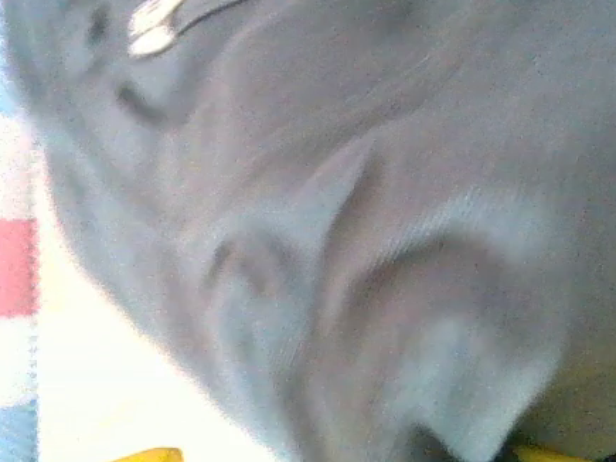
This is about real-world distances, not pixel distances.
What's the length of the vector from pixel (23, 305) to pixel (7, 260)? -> I get 4.3 cm.
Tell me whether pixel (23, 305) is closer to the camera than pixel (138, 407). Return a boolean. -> False
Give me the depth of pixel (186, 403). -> 27.0 cm from the camera.
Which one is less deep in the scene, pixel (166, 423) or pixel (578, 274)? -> Pixel (578, 274), it seems.
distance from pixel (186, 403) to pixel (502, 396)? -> Roughly 21.3 cm in a straight line.
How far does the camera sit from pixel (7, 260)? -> It's about 47.8 cm away.
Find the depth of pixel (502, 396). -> The camera is 8.5 cm from pixel (502, 396).
